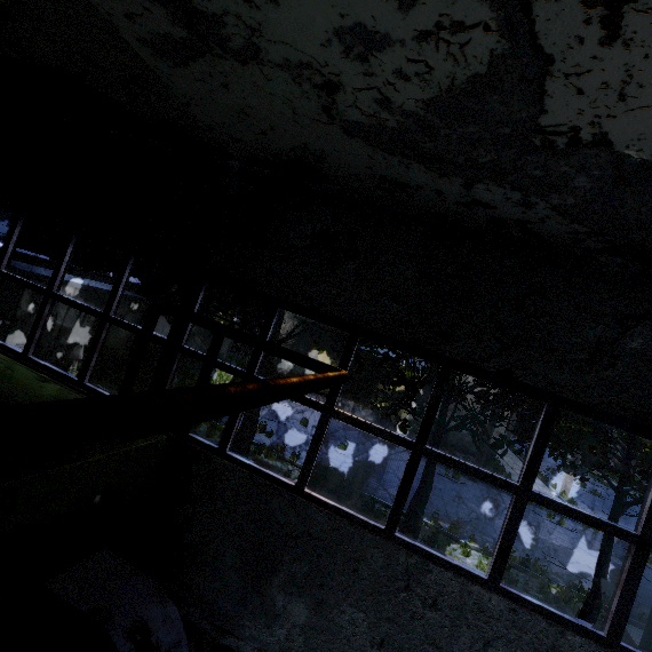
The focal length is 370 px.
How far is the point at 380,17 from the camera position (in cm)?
233

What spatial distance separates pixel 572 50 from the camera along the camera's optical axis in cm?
206

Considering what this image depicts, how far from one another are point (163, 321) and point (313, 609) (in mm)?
19168

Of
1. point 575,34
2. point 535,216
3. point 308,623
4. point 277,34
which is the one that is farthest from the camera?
point 308,623

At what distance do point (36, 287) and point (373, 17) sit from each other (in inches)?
278

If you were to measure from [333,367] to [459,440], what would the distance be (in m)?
24.9

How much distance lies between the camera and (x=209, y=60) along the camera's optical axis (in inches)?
136

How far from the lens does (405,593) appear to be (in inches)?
180

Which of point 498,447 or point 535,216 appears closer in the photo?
point 535,216

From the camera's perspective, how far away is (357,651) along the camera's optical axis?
465 centimetres

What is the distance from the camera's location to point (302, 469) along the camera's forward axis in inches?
201

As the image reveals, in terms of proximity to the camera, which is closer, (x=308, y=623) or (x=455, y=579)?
(x=455, y=579)

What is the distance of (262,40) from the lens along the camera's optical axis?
2938 mm

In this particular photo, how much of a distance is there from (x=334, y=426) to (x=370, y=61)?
19.4 m

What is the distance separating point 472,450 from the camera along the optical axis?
25160 mm

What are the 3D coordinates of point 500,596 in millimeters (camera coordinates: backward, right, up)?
(-4315, 2084, -3226)

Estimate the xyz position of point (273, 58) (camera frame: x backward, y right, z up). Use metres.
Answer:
(-3.10, -0.44, 2.26)

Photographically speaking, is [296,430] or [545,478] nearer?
[296,430]

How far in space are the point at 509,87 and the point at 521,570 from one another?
1341 cm

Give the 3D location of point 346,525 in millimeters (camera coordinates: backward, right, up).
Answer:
(-4836, 271, -2633)

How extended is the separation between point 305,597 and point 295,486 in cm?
139

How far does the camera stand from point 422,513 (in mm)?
10266

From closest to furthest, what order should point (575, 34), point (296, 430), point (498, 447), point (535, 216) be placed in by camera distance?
point (575, 34), point (535, 216), point (498, 447), point (296, 430)
